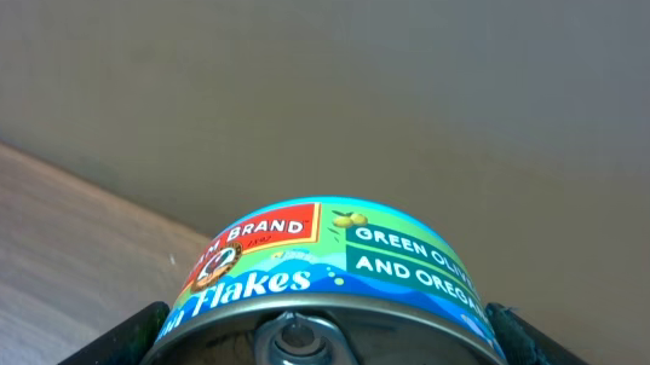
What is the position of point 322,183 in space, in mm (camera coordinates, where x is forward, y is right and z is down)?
(265, -2, 0)

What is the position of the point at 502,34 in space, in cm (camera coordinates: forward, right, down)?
(18.0, 8.3, -6.9)

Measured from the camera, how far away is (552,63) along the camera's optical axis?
0.178 metres

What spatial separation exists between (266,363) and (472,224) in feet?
0.633

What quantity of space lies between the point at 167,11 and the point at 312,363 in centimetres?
24.5

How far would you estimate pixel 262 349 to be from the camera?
69 millimetres

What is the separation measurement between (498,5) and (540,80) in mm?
41

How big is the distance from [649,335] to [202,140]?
30.9 cm

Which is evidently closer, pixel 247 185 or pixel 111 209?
pixel 247 185

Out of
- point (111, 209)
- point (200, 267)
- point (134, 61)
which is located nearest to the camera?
point (200, 267)

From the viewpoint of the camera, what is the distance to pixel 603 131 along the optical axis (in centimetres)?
18.3

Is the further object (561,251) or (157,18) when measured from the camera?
(157,18)

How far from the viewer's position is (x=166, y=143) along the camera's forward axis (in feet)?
1.003

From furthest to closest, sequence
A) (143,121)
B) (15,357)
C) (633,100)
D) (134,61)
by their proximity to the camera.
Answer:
1. (143,121)
2. (134,61)
3. (15,357)
4. (633,100)

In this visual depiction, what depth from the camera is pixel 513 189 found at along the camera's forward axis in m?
0.215

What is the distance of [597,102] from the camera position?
0.178 meters

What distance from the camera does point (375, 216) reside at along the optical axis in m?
0.085

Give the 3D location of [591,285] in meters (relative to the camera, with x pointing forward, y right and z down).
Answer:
(0.224, 0.154, 0.060)

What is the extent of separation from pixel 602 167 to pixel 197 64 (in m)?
0.241

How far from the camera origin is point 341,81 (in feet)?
0.737

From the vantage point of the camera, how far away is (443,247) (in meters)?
0.091

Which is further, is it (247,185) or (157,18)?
(247,185)

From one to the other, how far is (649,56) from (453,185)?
106 millimetres
